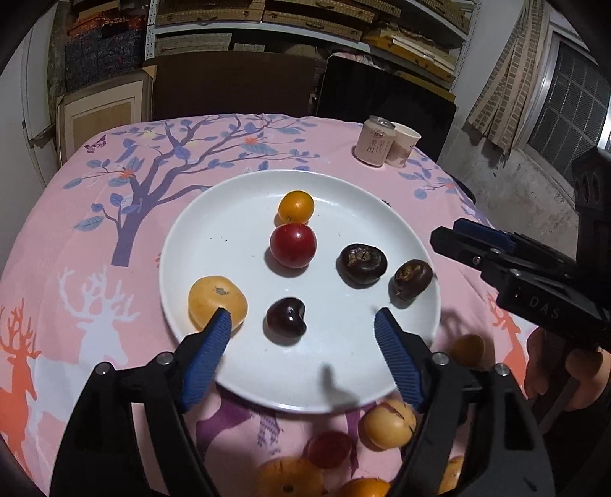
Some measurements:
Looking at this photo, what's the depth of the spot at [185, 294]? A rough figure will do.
roughly 0.16 metres
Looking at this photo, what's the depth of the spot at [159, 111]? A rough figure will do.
roughly 0.85 metres
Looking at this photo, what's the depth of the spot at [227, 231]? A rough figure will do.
roughly 0.23 metres
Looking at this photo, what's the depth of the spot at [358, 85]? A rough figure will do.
roughly 0.98 metres
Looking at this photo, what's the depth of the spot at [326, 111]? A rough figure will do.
roughly 1.07 metres
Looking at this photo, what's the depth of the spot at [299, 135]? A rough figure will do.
roughly 0.44 metres
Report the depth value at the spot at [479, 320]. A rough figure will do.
roughly 0.22 metres
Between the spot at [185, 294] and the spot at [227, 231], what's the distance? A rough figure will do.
roughly 0.09 metres
